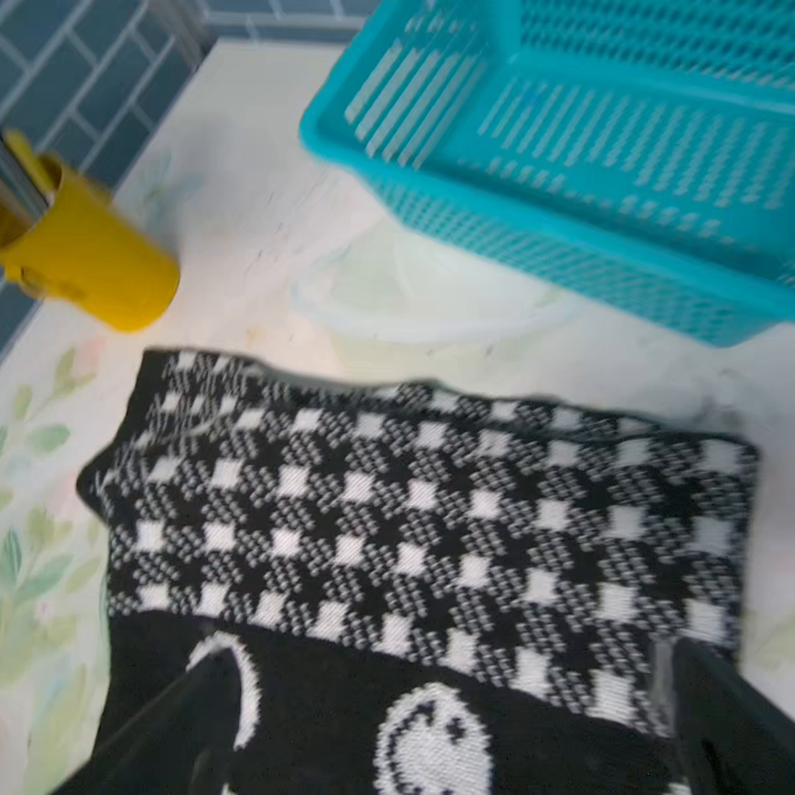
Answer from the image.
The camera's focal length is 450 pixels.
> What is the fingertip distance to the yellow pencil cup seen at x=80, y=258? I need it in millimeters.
429 mm.
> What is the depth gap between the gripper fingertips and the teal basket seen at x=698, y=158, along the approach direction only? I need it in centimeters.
32.0 cm.
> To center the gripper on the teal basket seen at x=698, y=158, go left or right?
Right.
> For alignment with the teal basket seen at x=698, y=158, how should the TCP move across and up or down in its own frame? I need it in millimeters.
196 mm right, 94 mm up.
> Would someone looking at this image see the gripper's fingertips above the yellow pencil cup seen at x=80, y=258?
No.
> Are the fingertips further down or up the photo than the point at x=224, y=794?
Up.
